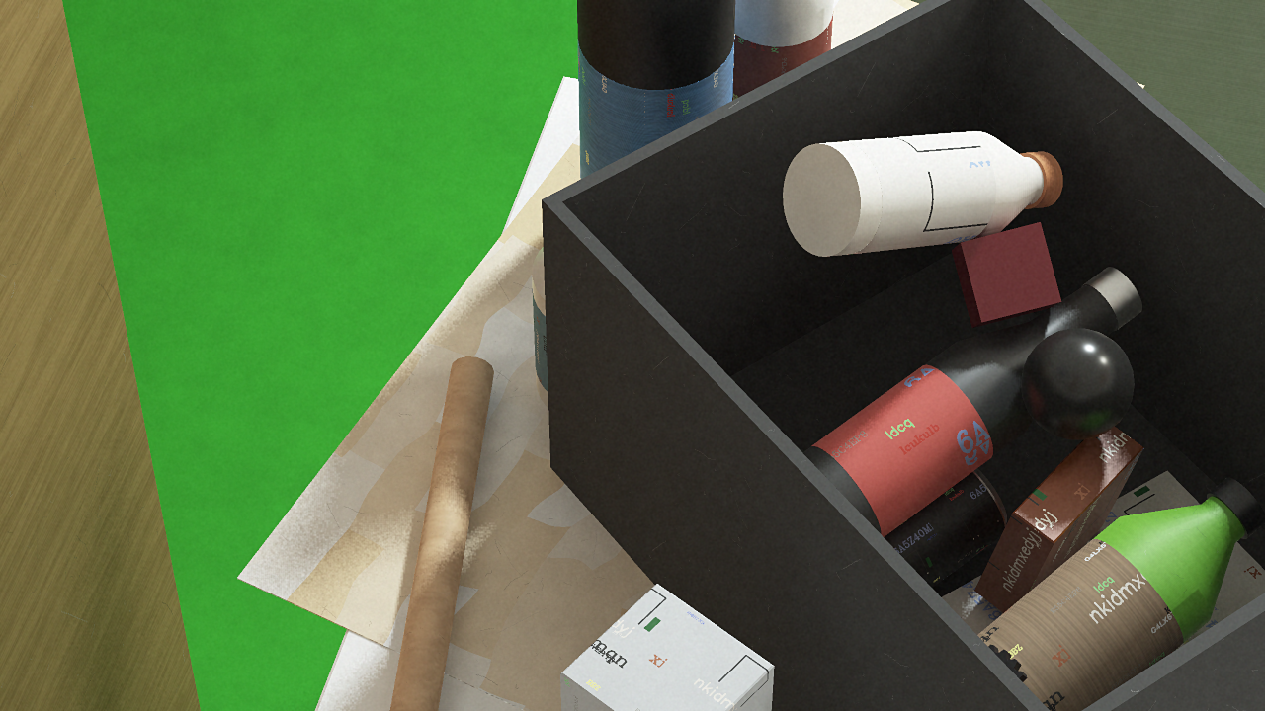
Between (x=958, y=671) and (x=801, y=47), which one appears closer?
(x=958, y=671)

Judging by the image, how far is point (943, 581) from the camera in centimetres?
166.9

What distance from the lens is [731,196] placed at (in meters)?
1.64

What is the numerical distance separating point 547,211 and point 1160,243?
338mm

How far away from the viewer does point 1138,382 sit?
1.73 m

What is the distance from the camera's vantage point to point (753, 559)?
5.052ft

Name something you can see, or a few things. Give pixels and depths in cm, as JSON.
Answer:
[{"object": "bottle", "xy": [955, 410], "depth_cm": 158.2}]

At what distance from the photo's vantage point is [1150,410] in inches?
68.26

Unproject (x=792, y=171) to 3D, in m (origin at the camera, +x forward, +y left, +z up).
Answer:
(1.560, -0.081, 0.093)

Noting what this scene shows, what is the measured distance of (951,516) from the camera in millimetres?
1616

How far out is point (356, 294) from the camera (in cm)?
297.1

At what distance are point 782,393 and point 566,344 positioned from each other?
0.18 m

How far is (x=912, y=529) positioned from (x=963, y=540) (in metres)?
0.03

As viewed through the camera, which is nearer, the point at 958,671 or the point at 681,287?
the point at 958,671

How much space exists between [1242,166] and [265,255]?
1.10 meters

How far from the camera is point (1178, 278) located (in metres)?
1.65

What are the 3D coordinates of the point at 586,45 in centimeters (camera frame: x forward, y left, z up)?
(170.4, 2.5, 17.1)

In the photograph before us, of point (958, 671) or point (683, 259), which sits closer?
point (958, 671)
